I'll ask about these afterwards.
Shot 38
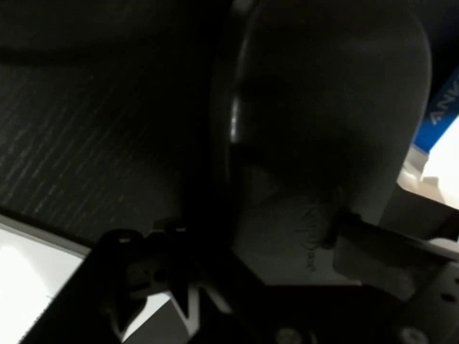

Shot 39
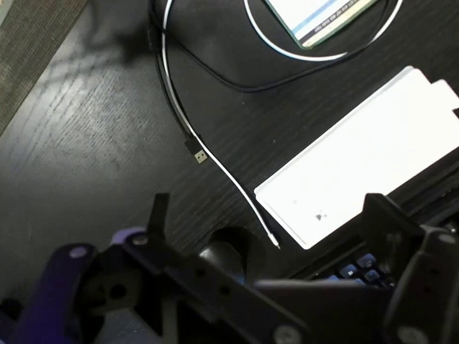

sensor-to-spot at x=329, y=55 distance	36.6 cm
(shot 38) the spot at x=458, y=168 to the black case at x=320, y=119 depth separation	4.1 cm
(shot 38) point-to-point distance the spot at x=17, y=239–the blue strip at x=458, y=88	20.8 cm
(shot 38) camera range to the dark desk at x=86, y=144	14.3 cm
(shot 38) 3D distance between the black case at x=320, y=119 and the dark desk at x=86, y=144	9.4 cm
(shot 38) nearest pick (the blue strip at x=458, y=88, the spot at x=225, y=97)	the spot at x=225, y=97
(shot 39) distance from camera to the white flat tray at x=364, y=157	39.1 cm
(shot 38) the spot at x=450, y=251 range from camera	12.1 cm
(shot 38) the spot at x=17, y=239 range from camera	15.5 cm
